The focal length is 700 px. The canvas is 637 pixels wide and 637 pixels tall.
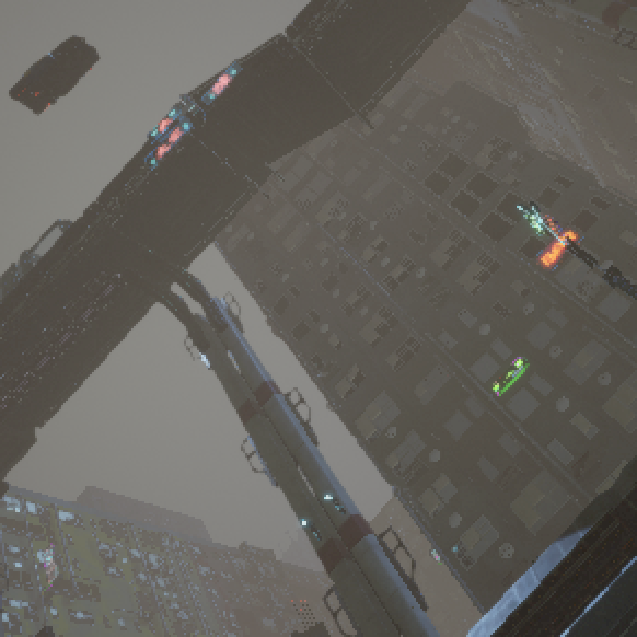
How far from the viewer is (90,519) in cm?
7227

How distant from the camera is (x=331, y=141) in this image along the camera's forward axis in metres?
51.9

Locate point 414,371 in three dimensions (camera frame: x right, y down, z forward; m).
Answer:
(5.31, 2.84, 37.02)

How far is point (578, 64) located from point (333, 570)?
33783 mm

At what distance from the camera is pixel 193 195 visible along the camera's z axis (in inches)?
1512

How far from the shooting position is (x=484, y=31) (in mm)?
49907

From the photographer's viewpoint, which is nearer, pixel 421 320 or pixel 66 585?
pixel 421 320

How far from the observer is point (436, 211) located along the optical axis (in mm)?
41134

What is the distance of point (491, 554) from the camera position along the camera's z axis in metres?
27.6

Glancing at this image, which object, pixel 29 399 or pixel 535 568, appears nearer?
pixel 535 568

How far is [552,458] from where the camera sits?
2731 cm

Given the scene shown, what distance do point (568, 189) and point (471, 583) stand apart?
821 inches

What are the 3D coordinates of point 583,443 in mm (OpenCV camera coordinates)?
(10932, 5165, 27109)

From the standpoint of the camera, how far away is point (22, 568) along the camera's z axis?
61.0m

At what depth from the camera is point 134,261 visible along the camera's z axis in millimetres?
39056

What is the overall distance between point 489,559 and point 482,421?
7.15 m

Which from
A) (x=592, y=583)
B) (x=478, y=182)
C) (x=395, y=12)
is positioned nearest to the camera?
(x=592, y=583)

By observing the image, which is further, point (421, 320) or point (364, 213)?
point (364, 213)

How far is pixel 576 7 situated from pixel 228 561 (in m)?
69.2

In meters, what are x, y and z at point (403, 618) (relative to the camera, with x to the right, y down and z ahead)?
(2.93, 10.05, 22.92)

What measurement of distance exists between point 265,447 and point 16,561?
3895 cm

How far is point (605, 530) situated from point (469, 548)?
43.6 feet

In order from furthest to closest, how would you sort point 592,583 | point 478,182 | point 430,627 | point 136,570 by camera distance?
point 136,570, point 478,182, point 430,627, point 592,583
